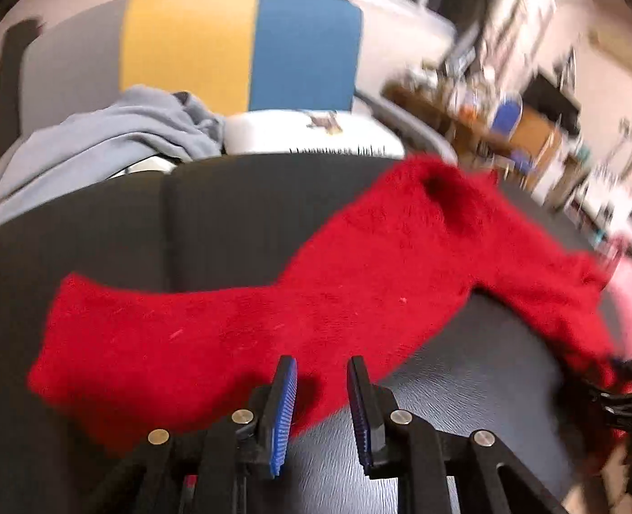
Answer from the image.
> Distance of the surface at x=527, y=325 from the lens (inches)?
10 in.
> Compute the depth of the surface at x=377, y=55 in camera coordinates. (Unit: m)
1.04 m.
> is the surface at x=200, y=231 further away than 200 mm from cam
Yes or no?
Yes.
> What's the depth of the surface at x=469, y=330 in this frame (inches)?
9 in.
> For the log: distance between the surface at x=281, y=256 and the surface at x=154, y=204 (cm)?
16 cm.
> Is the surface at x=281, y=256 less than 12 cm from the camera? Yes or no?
No.
